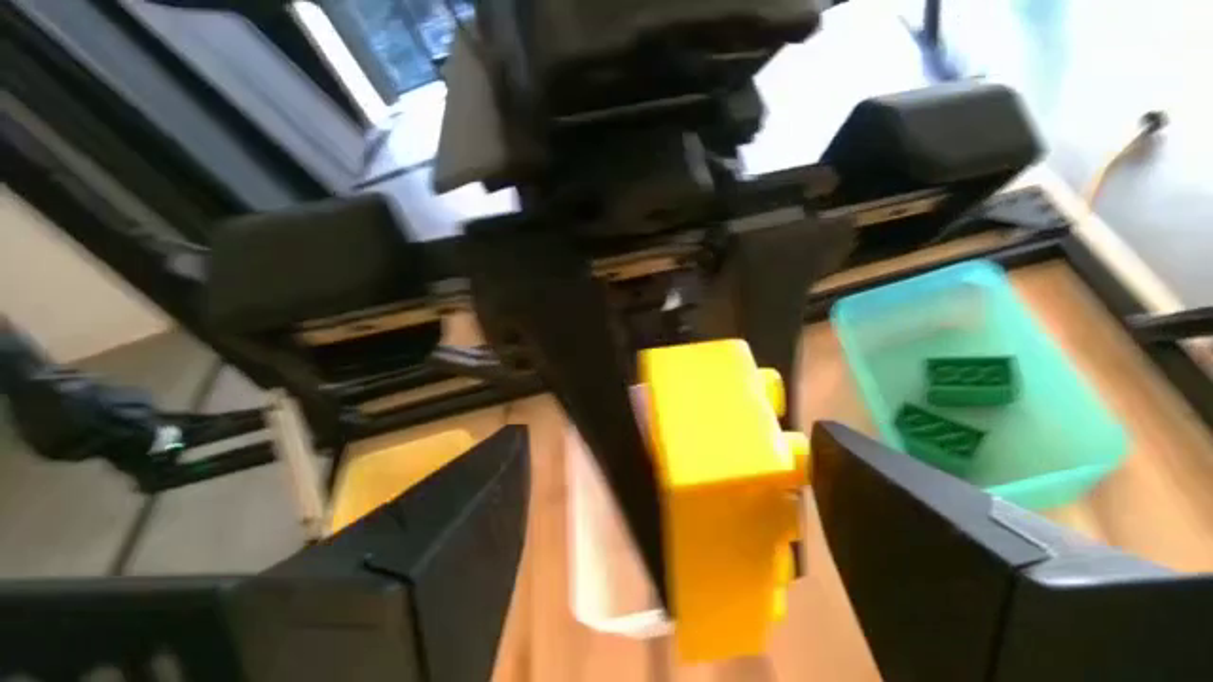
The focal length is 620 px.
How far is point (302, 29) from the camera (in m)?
2.866
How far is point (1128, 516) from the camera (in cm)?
39.9
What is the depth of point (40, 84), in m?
2.018
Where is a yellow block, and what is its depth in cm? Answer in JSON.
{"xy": [730, 461], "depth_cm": 11.0}
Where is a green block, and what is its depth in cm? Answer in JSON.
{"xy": [971, 381], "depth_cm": 46.8}
